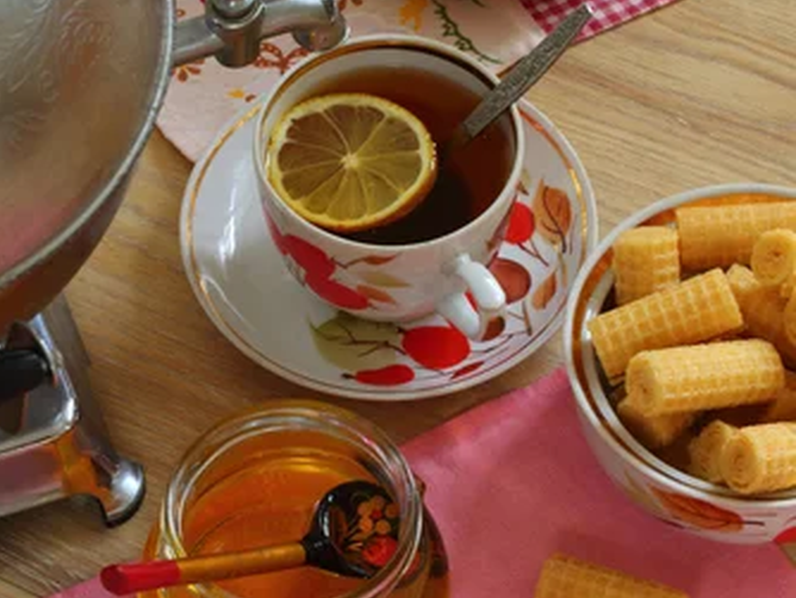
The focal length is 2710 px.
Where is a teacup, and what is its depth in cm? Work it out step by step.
Position in the image: (396, 260)
Endpoints: (372, 36), (418, 318)
Span in the image = sqrt((418 - 372)^2 + (318 - 36)^2) = 286 px
Actual span: about 9.9 cm
Distance = focal length * actual span / span in the image = 2710 * 9.9 / 286 = 93.8 cm
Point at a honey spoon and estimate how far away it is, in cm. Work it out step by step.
Position in the image: (322, 544)
Endpoints: (106, 587), (396, 520)
Span in the image = sqrt((396 - 106)^2 + (587 - 520)^2) = 298 px
Actual span: about 9.9 cm
Distance = focal length * actual span / span in the image = 2710 * 9.9 / 298 = 90.0 cm
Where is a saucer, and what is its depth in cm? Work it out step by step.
Position in the image: (382, 346)
Endpoints: (191, 284), (577, 270)
Span in the image = sqrt((577 - 191)^2 + (284 - 270)^2) = 386 px
Actual span: about 14.1 cm
Distance = focal length * actual span / span in the image = 2710 * 14.1 / 386 = 99.0 cm
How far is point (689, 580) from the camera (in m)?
0.935
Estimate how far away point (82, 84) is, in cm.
78.9
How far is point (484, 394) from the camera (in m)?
0.981
